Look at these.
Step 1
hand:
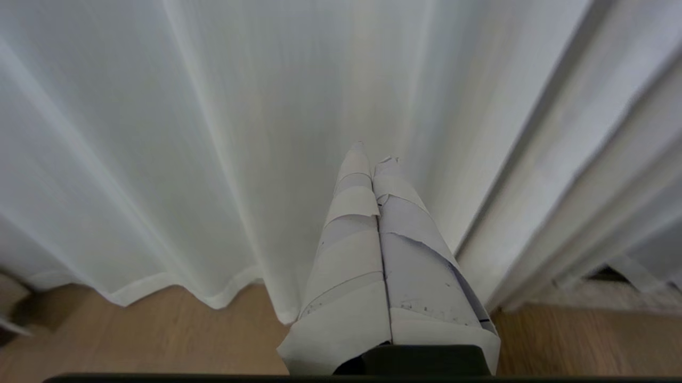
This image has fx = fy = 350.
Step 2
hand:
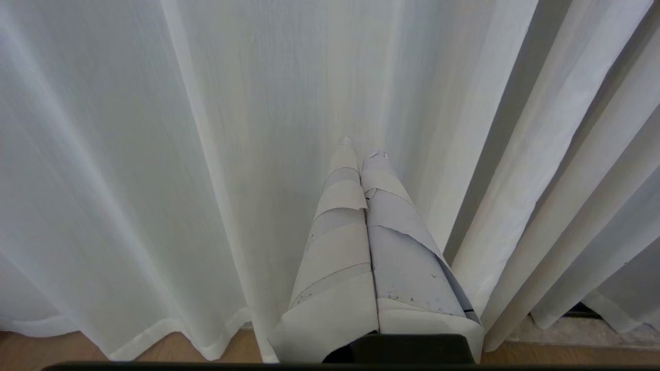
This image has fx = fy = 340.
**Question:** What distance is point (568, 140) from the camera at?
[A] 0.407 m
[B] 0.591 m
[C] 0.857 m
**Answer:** [A]

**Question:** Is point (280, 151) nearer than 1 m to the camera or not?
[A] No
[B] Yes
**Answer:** [B]

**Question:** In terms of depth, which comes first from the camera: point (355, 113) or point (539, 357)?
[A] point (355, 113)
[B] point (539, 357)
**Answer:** [A]

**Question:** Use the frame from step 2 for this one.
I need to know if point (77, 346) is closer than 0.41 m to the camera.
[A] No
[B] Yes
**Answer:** [A]

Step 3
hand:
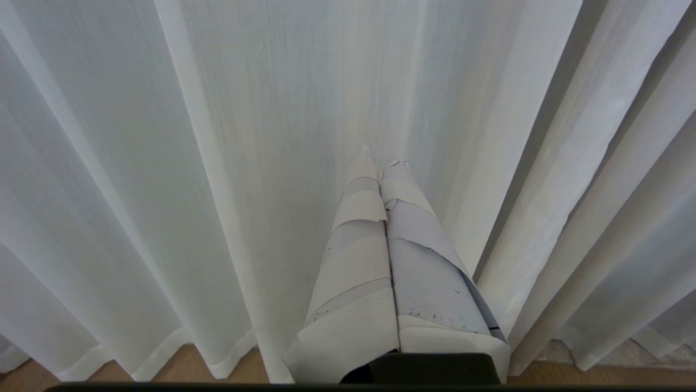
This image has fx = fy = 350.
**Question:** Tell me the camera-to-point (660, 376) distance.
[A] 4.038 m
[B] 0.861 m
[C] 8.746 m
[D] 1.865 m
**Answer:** [B]

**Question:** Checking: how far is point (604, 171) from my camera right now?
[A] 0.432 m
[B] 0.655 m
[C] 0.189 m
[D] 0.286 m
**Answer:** [A]

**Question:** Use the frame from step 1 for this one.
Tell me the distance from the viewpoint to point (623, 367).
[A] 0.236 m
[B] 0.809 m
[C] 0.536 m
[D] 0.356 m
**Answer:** [B]

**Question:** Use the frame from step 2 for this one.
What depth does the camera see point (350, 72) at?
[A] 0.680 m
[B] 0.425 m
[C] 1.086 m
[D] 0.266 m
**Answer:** [B]

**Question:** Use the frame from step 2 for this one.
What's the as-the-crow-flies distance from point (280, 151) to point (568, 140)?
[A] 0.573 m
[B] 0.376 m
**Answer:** [B]

